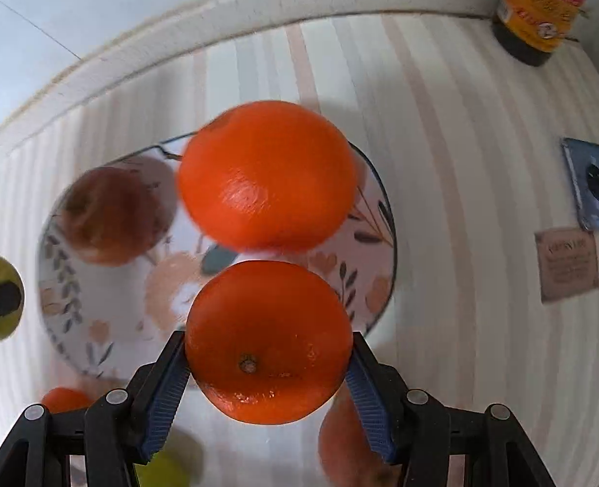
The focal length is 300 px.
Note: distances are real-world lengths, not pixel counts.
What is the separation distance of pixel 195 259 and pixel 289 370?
11.9 cm

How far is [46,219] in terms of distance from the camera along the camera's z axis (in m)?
0.225

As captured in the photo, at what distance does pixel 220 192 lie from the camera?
4.41 inches

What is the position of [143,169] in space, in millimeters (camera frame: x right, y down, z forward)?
(-107, -53, 186)

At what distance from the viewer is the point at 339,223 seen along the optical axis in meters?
0.133

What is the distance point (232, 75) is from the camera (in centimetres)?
20.9

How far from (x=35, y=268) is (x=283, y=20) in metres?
0.335

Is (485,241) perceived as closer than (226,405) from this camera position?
No

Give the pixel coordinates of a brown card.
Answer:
[567, 262]

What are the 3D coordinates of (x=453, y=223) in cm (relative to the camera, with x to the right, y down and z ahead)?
(9.6, -1.3, 17.1)

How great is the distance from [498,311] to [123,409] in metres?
0.200

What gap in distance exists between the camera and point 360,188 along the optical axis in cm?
15.9

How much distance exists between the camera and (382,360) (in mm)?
167

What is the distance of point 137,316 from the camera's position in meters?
0.185

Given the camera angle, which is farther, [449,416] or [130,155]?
[130,155]

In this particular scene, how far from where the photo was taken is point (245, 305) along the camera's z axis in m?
0.093

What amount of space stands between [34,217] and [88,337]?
0.163 m

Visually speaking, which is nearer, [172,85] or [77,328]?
[77,328]
